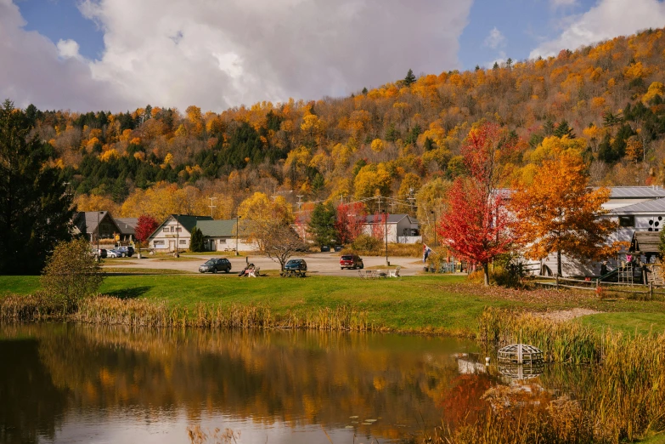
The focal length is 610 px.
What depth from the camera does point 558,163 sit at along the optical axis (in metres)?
46.8

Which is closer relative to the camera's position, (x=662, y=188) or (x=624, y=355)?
(x=624, y=355)

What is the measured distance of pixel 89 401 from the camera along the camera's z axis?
65.6 ft

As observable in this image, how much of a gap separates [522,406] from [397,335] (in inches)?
604

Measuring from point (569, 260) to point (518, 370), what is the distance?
3013cm

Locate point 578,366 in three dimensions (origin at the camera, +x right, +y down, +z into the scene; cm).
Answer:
(951, 556, 2350)

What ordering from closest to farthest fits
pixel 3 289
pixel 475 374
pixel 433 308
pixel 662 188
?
pixel 475 374
pixel 433 308
pixel 3 289
pixel 662 188

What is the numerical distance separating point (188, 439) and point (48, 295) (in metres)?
26.9

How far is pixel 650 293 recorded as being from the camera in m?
36.2

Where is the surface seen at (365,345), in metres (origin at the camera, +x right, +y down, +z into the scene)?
(1.59, 5.94, 29.25)

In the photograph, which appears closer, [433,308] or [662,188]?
[433,308]

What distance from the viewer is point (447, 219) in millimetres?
38750

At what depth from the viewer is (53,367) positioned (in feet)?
83.5

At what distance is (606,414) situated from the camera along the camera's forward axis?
15094 millimetres

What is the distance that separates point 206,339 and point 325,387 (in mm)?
11775

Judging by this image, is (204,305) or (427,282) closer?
(204,305)

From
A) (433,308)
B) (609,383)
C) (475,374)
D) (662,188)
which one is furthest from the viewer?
(662,188)

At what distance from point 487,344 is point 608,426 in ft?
48.5

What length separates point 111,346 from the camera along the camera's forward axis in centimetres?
2986

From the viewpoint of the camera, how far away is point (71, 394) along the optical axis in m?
21.0

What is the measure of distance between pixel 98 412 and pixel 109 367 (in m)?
6.96

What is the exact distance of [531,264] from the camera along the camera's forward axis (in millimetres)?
48062

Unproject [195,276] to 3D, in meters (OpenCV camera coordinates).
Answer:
(-11.90, 4.69, 52.97)
